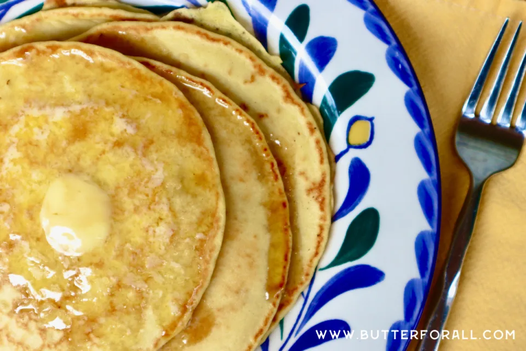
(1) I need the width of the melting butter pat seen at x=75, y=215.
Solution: 1.0 inches
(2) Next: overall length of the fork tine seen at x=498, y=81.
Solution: 1.6 inches
